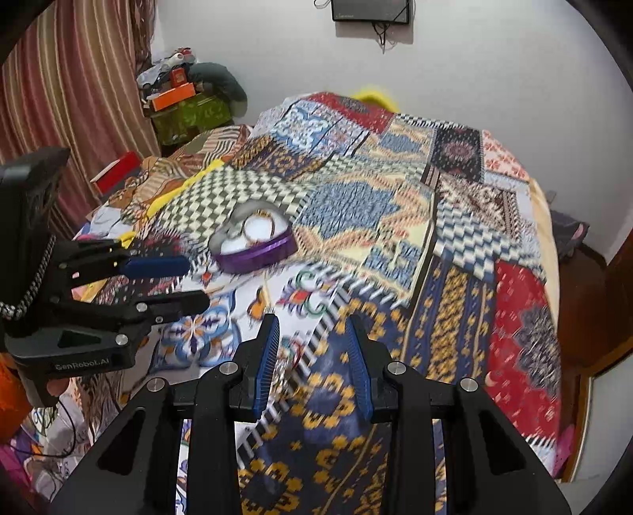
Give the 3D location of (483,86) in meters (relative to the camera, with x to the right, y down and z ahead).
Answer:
(0.888, -0.888, 0.750)

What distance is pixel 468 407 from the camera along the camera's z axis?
0.176 ft

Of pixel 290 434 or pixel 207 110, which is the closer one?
pixel 290 434

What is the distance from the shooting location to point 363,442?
0.117m

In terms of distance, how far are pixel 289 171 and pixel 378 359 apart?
0.423 m

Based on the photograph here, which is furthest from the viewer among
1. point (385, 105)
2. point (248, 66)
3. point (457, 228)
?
point (248, 66)

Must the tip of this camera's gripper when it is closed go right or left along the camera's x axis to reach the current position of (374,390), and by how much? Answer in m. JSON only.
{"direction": "right", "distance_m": 0.021}

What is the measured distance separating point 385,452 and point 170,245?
0.350 metres

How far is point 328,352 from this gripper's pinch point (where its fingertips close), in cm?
4.9

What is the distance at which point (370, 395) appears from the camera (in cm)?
7.0

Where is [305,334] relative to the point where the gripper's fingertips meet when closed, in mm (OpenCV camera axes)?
(-3, 18, 51)

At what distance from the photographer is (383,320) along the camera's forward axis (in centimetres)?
19.3

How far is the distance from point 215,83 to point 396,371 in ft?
5.820

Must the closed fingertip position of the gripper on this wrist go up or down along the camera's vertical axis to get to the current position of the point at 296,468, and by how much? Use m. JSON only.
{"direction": "down", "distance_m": 0.081}

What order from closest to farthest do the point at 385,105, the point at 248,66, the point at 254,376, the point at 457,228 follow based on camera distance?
the point at 254,376 < the point at 457,228 < the point at 385,105 < the point at 248,66

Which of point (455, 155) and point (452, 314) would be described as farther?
point (455, 155)

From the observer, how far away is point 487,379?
0.498ft

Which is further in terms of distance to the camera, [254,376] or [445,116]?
[445,116]

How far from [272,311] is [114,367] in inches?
5.25

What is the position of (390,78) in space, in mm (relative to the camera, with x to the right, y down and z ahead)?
(441, -986, 987)

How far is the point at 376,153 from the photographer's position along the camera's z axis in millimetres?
517

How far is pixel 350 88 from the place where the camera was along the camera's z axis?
3.723ft

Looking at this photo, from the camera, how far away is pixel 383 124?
61.2 centimetres

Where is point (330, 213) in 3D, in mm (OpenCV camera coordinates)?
(28, -61, 306)

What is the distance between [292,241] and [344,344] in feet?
0.434

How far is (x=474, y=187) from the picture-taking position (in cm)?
44.0

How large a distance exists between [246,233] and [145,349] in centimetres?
17.2
